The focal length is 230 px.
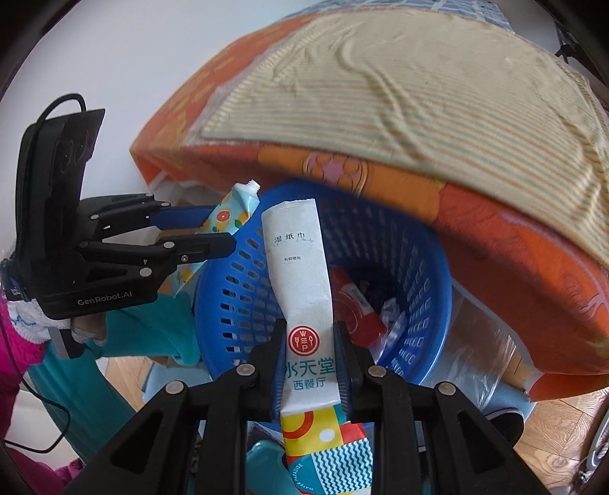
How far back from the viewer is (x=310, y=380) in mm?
102

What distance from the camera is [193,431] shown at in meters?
0.058

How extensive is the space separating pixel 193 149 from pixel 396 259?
31.5cm

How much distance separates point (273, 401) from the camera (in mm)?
68

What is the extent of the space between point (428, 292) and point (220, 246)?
7.03 inches

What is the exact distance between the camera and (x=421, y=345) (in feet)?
0.555

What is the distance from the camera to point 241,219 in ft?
0.533

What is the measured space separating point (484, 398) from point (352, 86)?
0.509 meters

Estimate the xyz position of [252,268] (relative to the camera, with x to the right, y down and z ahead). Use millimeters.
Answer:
(-74, 5, 311)

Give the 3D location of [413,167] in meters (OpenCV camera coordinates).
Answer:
(0.072, -0.066, 0.138)

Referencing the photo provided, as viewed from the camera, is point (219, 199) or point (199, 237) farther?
point (219, 199)

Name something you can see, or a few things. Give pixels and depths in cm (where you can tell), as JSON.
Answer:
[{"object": "long white wet-wipe packet", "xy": [301, 274], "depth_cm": 13.2}, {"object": "clear plastic bag", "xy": [476, 362]}, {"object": "orange flowered cover", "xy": [495, 236], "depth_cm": 10.9}]

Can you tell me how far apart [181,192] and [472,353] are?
1030mm

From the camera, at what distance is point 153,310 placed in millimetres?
342

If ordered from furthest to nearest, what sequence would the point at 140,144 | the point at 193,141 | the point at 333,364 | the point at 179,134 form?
1. the point at 140,144
2. the point at 179,134
3. the point at 193,141
4. the point at 333,364

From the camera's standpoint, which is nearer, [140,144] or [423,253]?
[423,253]

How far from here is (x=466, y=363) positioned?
315 millimetres

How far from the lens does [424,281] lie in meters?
0.208
